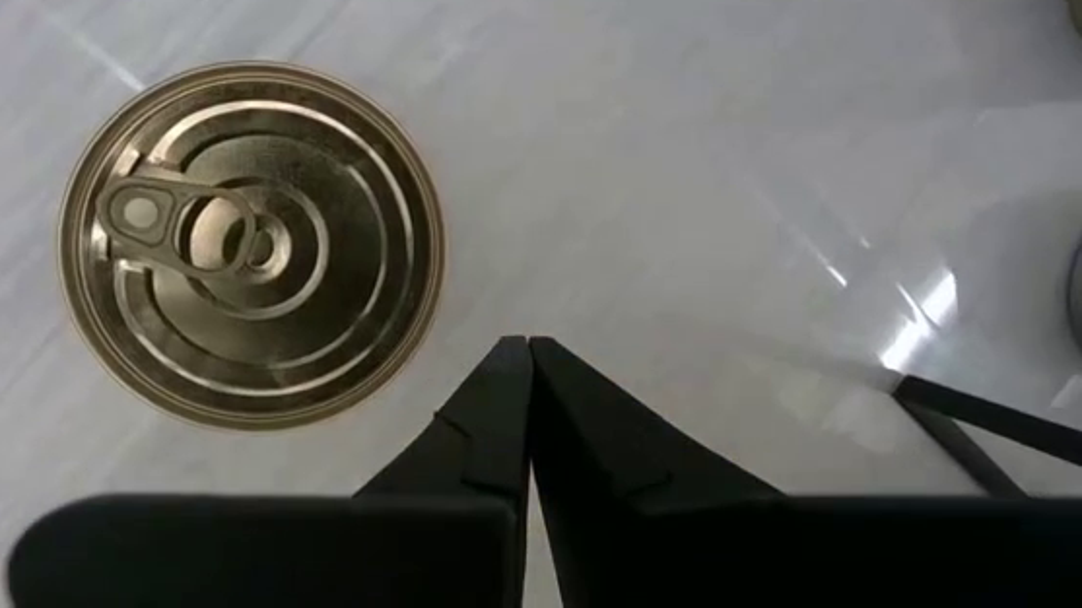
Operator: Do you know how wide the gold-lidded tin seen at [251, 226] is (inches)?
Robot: I'd put it at 3.3 in.
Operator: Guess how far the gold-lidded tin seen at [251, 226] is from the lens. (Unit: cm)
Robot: Approximately 14.6 cm.
